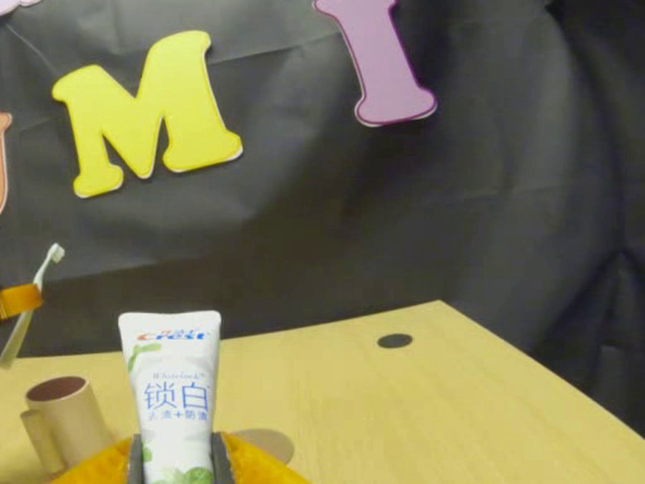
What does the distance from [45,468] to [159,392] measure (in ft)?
0.974

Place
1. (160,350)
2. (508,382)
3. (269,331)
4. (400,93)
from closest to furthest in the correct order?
1. (160,350)
2. (508,382)
3. (400,93)
4. (269,331)

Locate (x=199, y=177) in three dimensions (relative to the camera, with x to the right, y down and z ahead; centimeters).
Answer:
(-22.1, -13.6, 71.3)

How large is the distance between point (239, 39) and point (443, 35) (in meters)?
0.389

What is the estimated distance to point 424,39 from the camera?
2.125 feet

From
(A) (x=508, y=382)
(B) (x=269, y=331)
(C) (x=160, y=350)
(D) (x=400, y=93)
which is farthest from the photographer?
(B) (x=269, y=331)

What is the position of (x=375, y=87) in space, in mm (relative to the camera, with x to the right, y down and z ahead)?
(109, -296, 657)

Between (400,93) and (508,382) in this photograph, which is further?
(400,93)

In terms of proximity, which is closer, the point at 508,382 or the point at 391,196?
the point at 508,382

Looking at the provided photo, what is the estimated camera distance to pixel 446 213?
70.6 cm

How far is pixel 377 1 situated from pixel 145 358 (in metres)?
0.768

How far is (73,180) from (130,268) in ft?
0.813

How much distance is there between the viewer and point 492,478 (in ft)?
0.761

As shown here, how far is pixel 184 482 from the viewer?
9.5 cm

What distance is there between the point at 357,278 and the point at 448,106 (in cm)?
38.7

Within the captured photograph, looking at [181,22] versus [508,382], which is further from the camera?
[181,22]

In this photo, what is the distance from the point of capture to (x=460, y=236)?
28.04 inches

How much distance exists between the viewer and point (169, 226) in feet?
2.361

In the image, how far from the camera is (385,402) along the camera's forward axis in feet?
1.271

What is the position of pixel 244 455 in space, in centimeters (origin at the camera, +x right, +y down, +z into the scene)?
(-2.0, 8.0, 11.6)

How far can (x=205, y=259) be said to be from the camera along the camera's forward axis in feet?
2.377

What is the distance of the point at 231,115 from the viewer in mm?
693

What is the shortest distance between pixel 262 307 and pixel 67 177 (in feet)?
1.657
